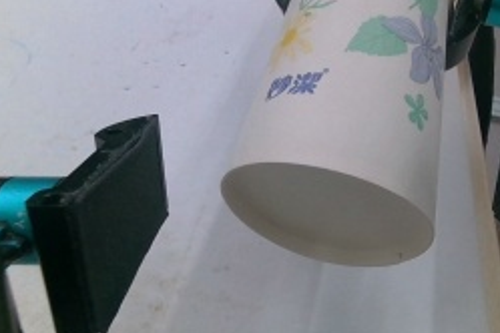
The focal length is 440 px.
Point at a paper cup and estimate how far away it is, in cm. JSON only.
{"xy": [328, 185], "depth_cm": 9.6}
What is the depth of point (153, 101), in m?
0.285
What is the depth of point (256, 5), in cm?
37.4
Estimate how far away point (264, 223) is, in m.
0.116
